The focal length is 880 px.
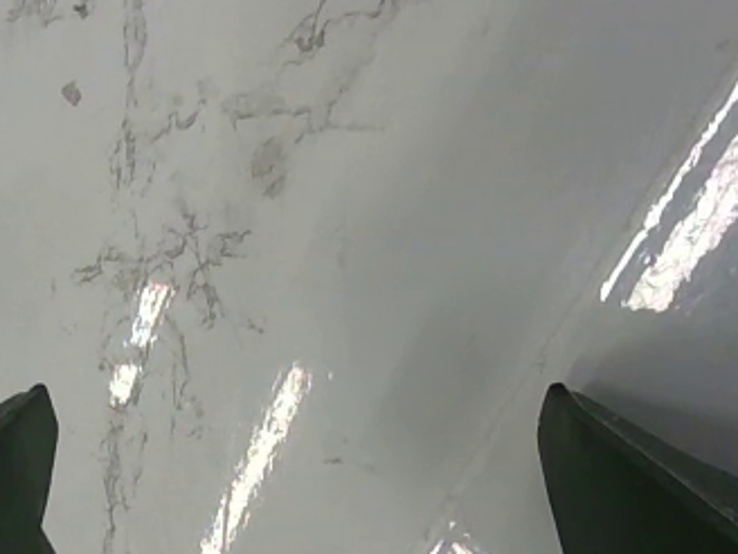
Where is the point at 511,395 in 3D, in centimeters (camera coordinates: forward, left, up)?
(16.2, -2.6, -2.2)

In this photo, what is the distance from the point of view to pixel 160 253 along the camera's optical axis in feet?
0.769

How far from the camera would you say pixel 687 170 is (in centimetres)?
13.8

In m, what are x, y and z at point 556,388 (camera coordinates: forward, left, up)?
(0.150, -0.031, -0.019)

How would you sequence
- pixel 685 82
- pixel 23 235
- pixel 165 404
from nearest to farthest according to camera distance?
pixel 685 82 → pixel 165 404 → pixel 23 235

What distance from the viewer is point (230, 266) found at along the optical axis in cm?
21.4

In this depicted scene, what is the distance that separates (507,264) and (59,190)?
0.165 m

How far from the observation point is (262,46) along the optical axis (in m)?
0.201

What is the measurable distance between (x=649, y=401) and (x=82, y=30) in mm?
192

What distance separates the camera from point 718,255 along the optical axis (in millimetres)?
136

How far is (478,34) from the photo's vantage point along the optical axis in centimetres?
16.1

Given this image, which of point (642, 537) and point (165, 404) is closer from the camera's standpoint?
point (642, 537)

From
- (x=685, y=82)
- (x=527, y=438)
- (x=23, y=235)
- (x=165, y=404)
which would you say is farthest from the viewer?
(x=23, y=235)

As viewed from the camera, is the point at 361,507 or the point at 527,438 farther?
the point at 361,507

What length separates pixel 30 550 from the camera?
13.4cm

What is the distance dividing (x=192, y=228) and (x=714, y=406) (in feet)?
0.442

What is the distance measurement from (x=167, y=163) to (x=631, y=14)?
129mm

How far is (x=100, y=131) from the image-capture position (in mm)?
250

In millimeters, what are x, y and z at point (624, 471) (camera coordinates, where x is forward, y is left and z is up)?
(115, -33, -25)

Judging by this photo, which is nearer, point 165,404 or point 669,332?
point 669,332

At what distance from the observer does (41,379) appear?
0.943 ft
